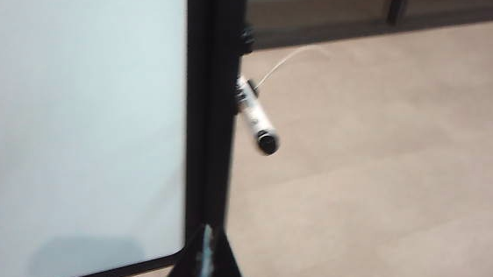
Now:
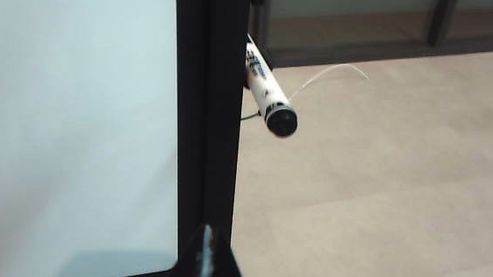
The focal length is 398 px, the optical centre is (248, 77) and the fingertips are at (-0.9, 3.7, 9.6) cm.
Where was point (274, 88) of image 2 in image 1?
[260, 117]
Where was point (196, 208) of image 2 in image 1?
[197, 207]
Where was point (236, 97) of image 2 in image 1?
[230, 124]
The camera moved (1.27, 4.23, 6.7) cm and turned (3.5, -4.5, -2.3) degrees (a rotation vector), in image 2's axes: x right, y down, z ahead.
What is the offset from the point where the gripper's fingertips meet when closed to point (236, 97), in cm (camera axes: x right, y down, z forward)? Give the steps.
In image 1: (230, 124)
Lens distortion: small
Without the rotation = (230, 124) rotated by (-3.5, 4.5, 2.3) degrees = (259, 149)
Disparity in y = 149 - 97 = 52 px
Pixels from centre = 149 - 77 = 72 px
Depth = (focal length * move down - pixels from centre * move ahead) / disparity = (398 * 4.23 - 72 * 6.7) / 52 = (1683.54 - 482.4) / 52 = 1201.14 / 52 = 23.1 cm
Right of the camera = (x - centre x) * depth / focal length = (236 - 248) * 23.1 / 398 = -0.7 cm
Down from the camera = (y - centre y) * depth / focal length = (97 - 77) * 23.1 / 398 = 1.2 cm
Offset = (right, down, depth) - fingertips = (-0.7, 1.2, 23.1) - (-0.9, 3.7, 9.6) = (0.2, -2.5, 13.5) cm
Between the fingers? no
